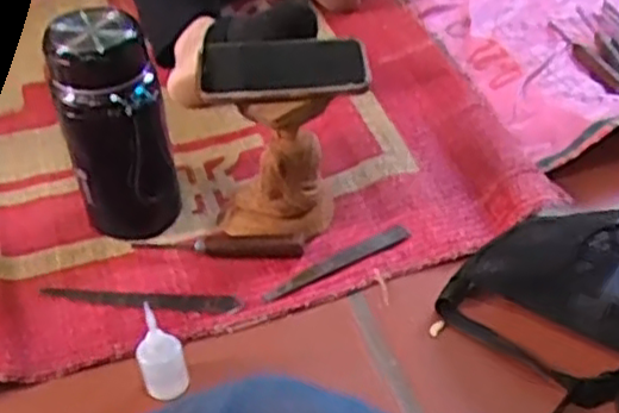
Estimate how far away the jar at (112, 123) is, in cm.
74.3
